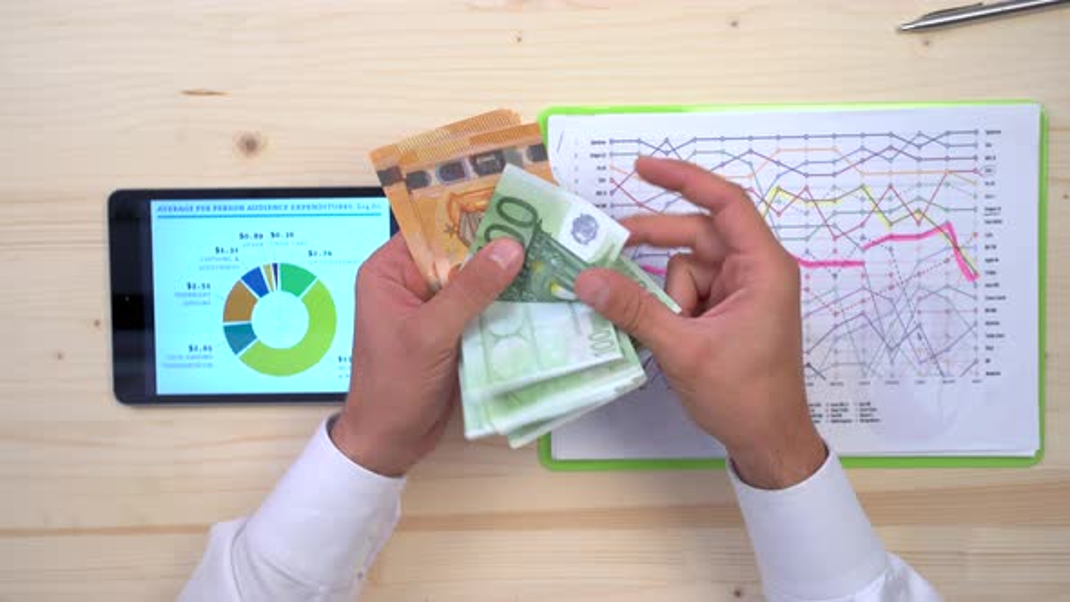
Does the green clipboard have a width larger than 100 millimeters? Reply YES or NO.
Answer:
YES
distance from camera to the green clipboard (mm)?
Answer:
682
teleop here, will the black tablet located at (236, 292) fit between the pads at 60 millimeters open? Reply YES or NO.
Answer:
NO
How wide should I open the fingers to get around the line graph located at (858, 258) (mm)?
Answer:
248
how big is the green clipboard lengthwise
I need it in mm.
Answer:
321
